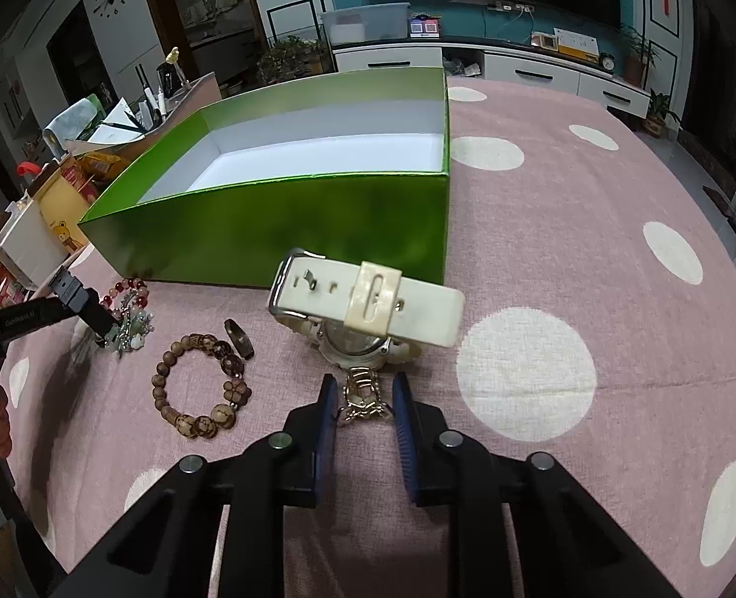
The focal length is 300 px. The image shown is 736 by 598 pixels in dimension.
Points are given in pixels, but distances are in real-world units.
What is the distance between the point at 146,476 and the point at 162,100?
1.722 feet

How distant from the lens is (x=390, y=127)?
0.266 meters

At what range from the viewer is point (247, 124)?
0.282 metres

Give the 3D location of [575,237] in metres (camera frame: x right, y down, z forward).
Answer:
(0.139, -0.042, 0.166)

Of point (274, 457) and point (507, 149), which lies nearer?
point (274, 457)

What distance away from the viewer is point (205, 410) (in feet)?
0.439

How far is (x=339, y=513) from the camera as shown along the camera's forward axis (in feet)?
0.328

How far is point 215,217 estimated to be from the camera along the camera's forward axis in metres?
0.128

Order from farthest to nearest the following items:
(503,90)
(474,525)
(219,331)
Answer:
1. (503,90)
2. (219,331)
3. (474,525)

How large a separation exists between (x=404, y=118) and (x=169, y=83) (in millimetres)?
459

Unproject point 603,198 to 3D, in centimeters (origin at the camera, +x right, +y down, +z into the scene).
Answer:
(19.7, -8.6, 18.7)

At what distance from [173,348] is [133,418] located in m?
0.055

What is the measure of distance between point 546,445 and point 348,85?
0.310m

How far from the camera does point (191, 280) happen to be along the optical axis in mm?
184

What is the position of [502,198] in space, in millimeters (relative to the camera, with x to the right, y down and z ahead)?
(97, -73, 196)

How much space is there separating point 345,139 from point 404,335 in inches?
10.18

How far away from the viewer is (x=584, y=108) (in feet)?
1.033

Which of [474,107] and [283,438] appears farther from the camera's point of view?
[474,107]

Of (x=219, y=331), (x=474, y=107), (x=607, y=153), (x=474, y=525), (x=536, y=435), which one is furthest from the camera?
(x=474, y=107)

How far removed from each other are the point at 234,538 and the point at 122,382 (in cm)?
17.6

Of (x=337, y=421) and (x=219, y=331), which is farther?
(x=219, y=331)

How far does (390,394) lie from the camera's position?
5.04 inches

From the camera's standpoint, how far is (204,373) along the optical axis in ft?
0.483
